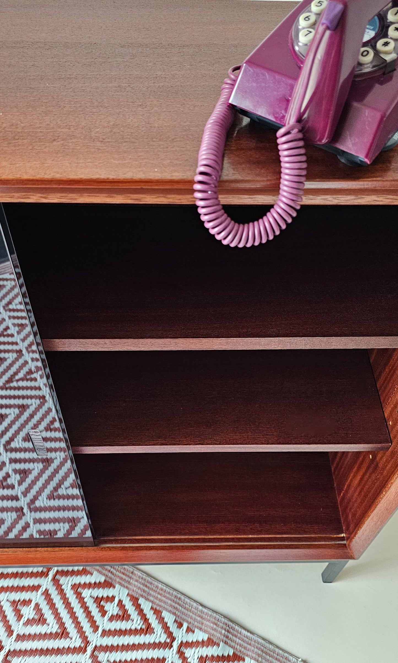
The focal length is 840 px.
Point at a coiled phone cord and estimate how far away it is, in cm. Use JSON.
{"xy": [215, 168], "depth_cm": 71.0}
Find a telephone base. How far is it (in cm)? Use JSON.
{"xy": [327, 147], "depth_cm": 74.0}
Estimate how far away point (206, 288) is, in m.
0.925
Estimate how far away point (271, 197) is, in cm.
72.2
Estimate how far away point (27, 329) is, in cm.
85.3
